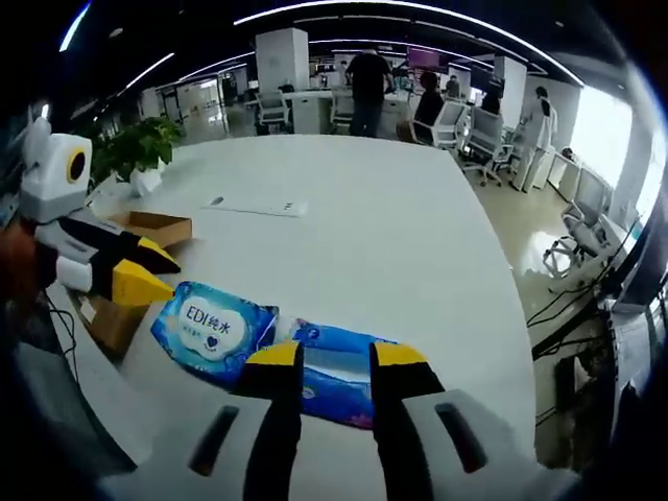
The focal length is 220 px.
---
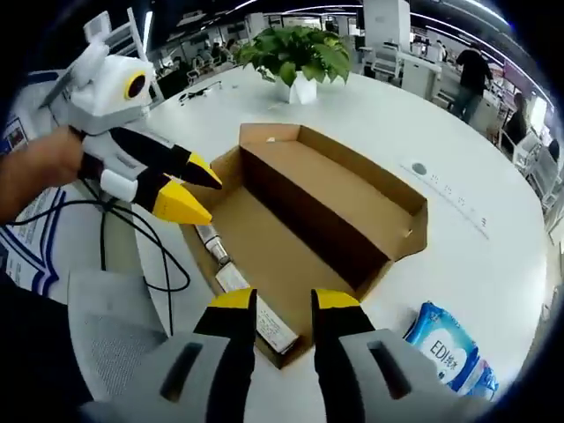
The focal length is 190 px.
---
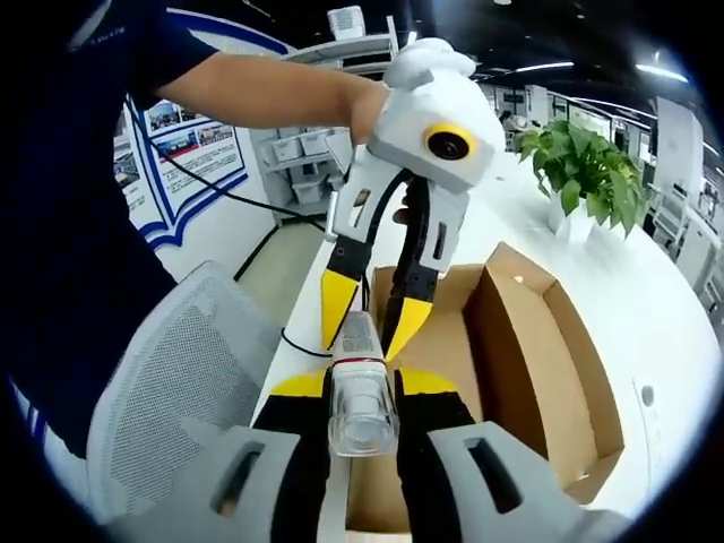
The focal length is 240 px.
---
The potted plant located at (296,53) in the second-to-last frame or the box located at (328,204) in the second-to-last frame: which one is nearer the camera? box
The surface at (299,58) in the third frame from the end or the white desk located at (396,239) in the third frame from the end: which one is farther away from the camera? surface at (299,58) in the third frame from the end
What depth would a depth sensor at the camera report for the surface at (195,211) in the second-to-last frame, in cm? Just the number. 12.9
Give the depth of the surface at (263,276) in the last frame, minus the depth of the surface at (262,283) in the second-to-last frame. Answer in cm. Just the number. 160.8
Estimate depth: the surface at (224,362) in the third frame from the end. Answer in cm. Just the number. 20.6
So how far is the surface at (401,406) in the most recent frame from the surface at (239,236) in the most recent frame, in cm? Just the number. 210.9
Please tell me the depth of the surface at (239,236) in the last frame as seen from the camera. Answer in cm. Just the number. 185.8
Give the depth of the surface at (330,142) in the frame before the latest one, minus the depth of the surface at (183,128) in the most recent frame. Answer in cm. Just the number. -71.3
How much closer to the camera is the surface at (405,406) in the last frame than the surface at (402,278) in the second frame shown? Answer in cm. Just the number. 14.6
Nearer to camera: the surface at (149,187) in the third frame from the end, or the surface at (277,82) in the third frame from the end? surface at (149,187) in the third frame from the end
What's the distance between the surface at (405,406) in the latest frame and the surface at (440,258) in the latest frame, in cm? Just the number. 10.2
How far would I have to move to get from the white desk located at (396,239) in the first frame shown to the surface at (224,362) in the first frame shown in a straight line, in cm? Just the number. 34.4
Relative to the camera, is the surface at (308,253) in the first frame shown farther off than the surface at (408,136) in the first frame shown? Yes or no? No
